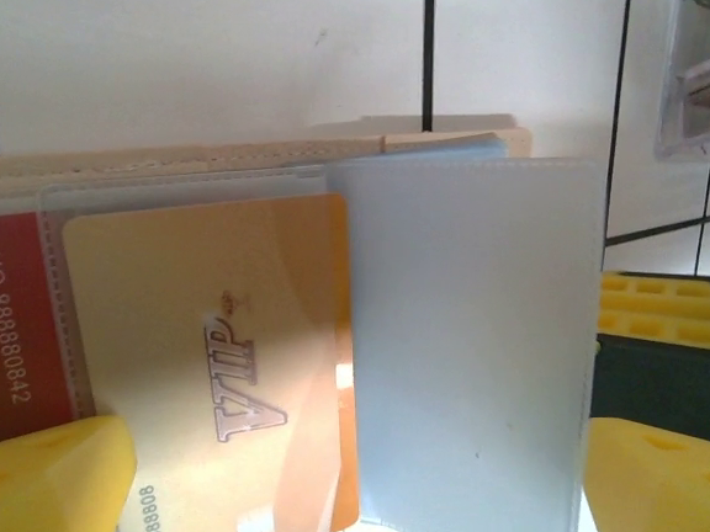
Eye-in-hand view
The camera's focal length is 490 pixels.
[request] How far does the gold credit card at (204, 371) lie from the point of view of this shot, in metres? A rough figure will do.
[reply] 0.10 metres
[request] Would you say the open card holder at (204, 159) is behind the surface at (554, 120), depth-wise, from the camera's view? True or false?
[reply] false
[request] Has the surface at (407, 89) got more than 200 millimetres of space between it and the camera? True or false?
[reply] false
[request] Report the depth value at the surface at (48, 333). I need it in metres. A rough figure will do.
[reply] 0.08 metres
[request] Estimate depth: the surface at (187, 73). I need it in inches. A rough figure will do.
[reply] 4 inches
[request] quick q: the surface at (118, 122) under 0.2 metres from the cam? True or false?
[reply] true
